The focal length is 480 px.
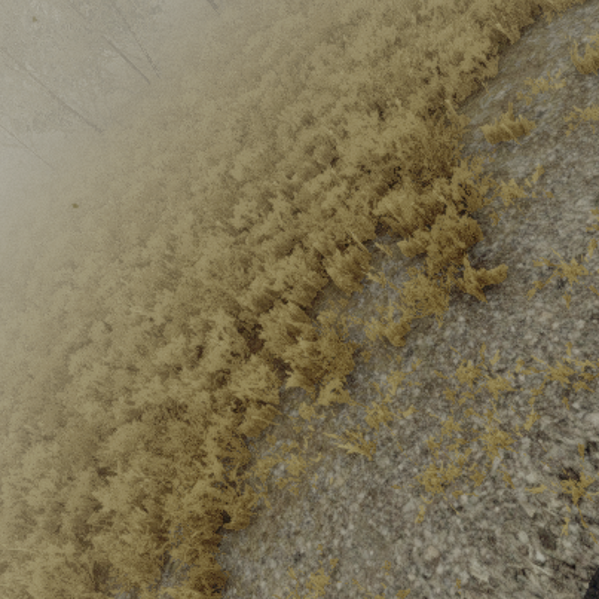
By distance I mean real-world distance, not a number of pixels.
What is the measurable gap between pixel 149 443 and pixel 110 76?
15.8 metres

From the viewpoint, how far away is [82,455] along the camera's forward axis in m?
6.73

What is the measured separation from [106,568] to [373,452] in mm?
3853

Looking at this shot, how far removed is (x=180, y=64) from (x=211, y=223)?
460 inches

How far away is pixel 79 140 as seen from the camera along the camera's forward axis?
22.1 meters

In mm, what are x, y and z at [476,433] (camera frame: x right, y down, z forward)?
(1367, 1019, 3705)

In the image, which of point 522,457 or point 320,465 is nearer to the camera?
point 522,457

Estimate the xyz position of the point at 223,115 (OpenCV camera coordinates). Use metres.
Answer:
(-1.73, -4.24, 10.69)

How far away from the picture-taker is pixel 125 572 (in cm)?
502

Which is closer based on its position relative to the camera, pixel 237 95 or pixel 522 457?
pixel 522 457

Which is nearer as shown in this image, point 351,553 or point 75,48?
point 351,553

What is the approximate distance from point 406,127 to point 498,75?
4.96 ft

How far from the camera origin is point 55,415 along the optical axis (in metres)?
8.32

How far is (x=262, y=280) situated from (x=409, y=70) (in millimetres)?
3569

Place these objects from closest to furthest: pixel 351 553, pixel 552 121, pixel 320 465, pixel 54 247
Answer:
pixel 351 553
pixel 320 465
pixel 552 121
pixel 54 247

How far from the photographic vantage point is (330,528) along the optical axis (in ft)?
13.4

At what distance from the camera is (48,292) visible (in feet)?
40.6

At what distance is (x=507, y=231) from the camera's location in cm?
449

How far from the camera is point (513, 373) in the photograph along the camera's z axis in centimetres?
376

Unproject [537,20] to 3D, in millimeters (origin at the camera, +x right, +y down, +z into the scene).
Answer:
(3143, -3703, 6033)

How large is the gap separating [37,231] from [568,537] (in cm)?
1779

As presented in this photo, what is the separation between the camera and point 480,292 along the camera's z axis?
4.19m

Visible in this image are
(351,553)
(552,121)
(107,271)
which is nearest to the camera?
(351,553)
